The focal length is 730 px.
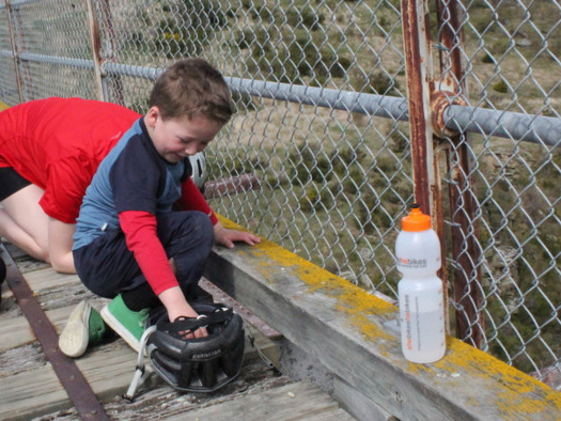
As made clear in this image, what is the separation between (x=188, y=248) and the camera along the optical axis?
285 cm

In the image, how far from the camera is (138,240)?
2.54m

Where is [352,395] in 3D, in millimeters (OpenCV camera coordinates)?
(232, 603, 2390)

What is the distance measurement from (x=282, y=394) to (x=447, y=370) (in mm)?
628

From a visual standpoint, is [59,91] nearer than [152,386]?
No

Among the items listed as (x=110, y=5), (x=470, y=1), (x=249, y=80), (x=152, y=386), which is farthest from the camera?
(x=110, y=5)

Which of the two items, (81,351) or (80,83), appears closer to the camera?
(81,351)

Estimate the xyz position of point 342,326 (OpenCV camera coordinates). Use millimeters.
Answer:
(195, 365, 2314)

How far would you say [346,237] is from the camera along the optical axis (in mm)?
10013

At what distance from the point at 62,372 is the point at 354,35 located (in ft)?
14.6

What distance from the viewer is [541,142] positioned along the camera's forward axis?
5.68ft

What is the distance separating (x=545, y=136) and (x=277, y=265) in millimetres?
1355

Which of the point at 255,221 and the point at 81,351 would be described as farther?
the point at 255,221

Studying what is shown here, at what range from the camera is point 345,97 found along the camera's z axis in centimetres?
242

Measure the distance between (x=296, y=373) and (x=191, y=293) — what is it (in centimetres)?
53

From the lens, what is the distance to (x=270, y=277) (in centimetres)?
276

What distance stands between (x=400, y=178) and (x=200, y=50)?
26.2 feet

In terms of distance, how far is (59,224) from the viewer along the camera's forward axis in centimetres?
331

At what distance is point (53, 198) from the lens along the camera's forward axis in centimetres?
318

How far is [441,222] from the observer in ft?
7.04

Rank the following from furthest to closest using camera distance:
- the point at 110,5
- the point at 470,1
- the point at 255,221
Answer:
1. the point at 255,221
2. the point at 110,5
3. the point at 470,1

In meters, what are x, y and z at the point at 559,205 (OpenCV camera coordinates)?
(2.55, -0.04, 6.81)

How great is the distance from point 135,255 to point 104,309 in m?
0.41
